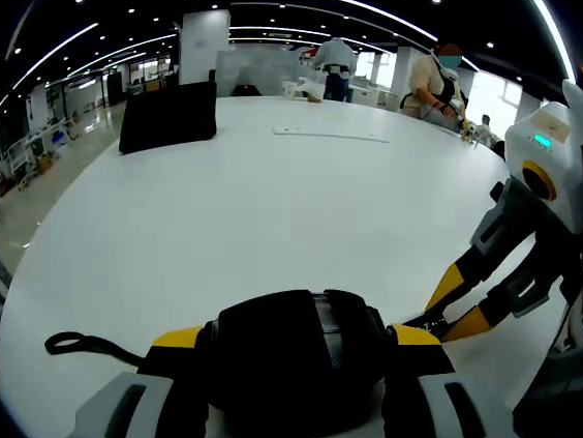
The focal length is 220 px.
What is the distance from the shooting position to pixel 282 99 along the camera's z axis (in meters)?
0.867

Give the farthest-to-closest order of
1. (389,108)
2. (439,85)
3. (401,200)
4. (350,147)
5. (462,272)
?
1. (389,108)
2. (439,85)
3. (350,147)
4. (401,200)
5. (462,272)

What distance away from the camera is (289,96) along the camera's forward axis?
860 mm

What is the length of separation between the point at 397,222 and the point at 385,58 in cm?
667.5

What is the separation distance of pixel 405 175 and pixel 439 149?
0.405 metres

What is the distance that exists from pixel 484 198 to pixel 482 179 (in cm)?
17.4

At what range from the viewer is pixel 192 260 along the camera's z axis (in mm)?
188

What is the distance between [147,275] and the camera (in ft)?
0.548

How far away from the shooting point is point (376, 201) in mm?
291

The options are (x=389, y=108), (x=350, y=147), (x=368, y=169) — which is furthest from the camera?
(x=389, y=108)

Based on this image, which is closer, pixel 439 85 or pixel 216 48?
pixel 439 85

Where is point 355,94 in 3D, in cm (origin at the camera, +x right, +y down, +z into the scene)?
(94.2, -190.1, 285.9)

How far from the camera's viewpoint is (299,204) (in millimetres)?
267

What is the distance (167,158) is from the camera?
1.142ft

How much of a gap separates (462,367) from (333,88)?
2.810 meters

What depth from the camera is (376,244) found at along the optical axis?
22.4 centimetres

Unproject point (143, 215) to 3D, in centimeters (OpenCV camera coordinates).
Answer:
(-18.5, -0.6, 22.8)

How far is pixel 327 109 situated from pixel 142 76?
5591 millimetres

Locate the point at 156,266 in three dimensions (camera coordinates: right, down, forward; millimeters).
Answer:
(-129, 44, 177)

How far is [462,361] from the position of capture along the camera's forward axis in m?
0.117

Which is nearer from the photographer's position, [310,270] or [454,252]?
[310,270]

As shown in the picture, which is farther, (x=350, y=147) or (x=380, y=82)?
(x=380, y=82)

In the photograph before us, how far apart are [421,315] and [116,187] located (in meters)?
0.442
